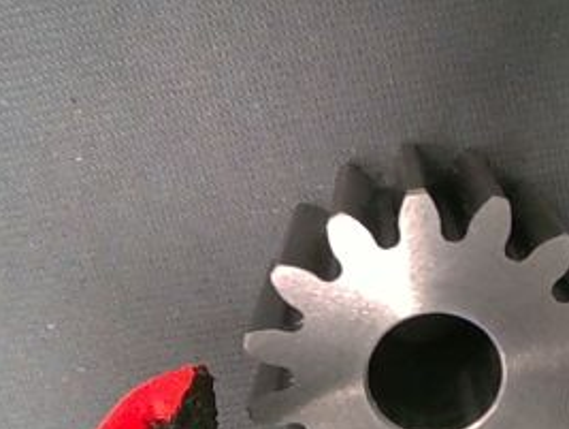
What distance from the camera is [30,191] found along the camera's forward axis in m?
0.113

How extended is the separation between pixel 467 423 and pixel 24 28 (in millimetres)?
72

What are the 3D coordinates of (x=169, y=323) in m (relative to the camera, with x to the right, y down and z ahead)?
(-0.016, 0.015, 0.117)

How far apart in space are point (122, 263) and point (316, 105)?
0.111ft

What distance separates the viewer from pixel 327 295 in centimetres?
8.8

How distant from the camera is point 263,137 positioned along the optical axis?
0.109m

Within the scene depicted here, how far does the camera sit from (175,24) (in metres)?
0.106

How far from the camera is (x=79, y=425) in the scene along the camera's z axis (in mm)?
122

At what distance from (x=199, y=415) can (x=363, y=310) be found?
2.5cm

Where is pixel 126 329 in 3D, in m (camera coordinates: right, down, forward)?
(-0.021, 0.016, 0.118)

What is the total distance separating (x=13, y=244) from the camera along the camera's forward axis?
0.116m

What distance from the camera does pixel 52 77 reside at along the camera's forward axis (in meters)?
0.109

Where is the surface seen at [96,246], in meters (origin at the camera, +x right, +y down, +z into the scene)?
(-0.025, 0.004, 0.115)

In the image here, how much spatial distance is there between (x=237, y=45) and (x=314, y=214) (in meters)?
0.023

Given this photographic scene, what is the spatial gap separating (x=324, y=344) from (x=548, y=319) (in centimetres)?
2.4

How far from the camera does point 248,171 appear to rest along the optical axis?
110mm

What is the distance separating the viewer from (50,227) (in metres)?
0.115

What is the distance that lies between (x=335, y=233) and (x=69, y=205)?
4.3 centimetres
